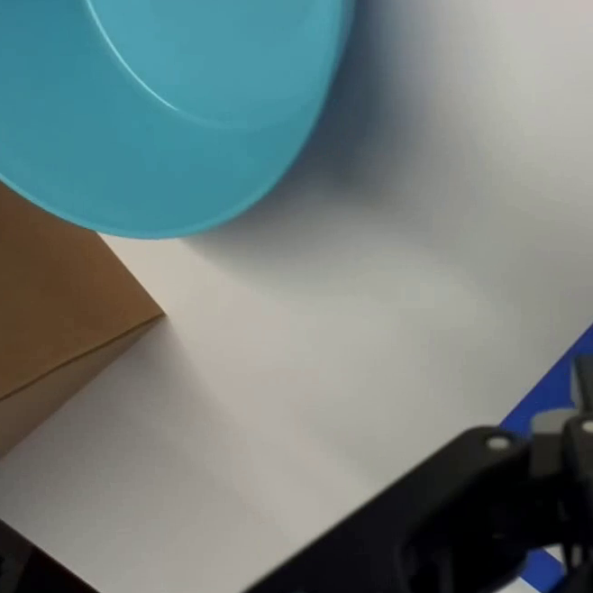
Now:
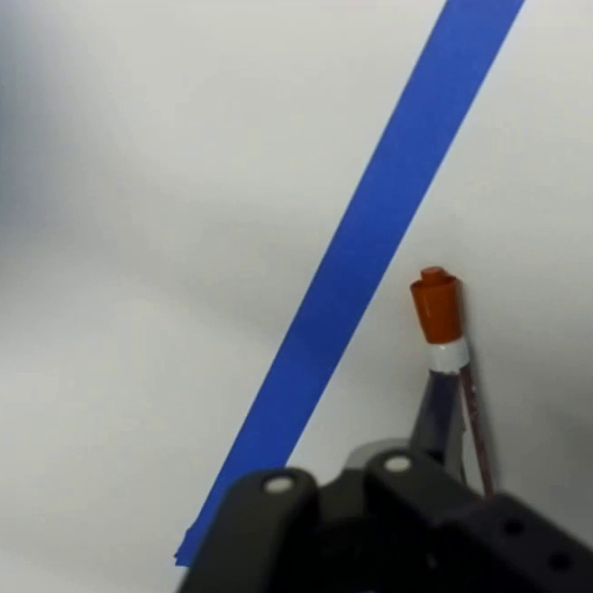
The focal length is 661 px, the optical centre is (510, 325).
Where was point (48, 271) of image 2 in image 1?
[385, 230]
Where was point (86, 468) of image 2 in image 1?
[370, 404]
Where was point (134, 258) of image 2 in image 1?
[461, 234]
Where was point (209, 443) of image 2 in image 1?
[478, 412]
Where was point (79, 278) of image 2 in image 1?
[409, 242]
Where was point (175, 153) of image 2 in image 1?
[525, 145]
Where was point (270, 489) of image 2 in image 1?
on the gripper
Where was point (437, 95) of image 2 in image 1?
out of view
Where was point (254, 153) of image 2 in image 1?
out of view
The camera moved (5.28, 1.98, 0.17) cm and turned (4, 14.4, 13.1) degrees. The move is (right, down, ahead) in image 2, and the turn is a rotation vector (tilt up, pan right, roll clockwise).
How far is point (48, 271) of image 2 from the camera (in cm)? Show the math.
In image 1: (385, 230)
Lens distortion: small
Corrected for the turn = (385, 230) rotated by (-4, -14.4, -13.1) degrees = (188, 324)
Disparity in x = 188 − 48 = 140 px
Pixels from centre = 188 − 510 = -322 px
Depth = (focal length × move right − pixels from centre × move ahead) ÷ disparity = (661 × 5.28 − (-322) × 0.17) ÷ 140 = (3490.08 − (-54.74)) ÷ 140 = 3544.82 ÷ 140 = 25.3 cm
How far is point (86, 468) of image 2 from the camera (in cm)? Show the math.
In image 1: (370, 404)
Lens distortion: small
Corrected for the turn = (370, 404) rotated by (-4, -14.4, -13.1) degrees = (211, 513)
Disparity in x = 211 − 86 = 125 px
Pixels from centre = 211 − 510 = -299 px
Depth = (focal length × move right − pixels from centre × move ahead) ÷ disparity = (661 × 5.28 − (-299) × 0.17) ÷ 125 = (3490.08 − (-50.83)) ÷ 125 = 3540.91 ÷ 125 = 28.3 cm
